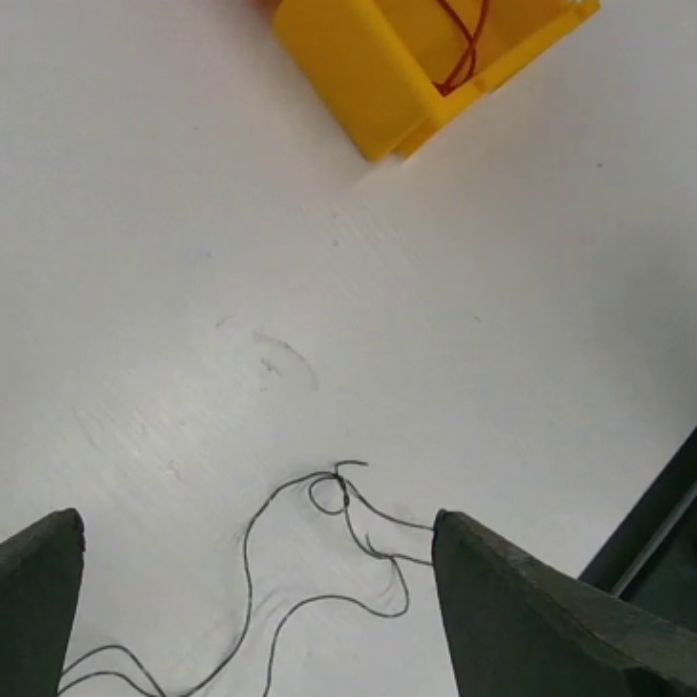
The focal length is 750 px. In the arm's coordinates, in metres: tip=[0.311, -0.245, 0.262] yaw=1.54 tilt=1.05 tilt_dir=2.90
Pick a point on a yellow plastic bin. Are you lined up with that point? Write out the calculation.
Yellow plastic bin: pixel (377, 39)
Where the gripper would land, going straight down: (98, 532)
Offset right in the picture ≈ 0.120 m
Offset up in the picture ≈ 0.242 m
Picture right, in the arm's axes = (cos(yaw), sin(yaw)) = (cos(1.54), sin(1.54)) = (0.031, 1.000)
Picture up, in the arm's axes = (-sin(yaw), cos(yaw)) = (-1.000, 0.031)
Move = offset right * picture right + offset up * picture up = 0.120 * (0.031, 1.000) + 0.242 * (-1.000, 0.031) = (-0.238, 0.128) m
Goal = tip + move = (0.311, -0.245) + (-0.238, 0.128) = (0.073, -0.117) m
Distance to move = sqrt((-0.238)^2 + 0.128^2) = 0.270 m
Lined up (within 0.02 m)? 0.270 >= 0.02, so no
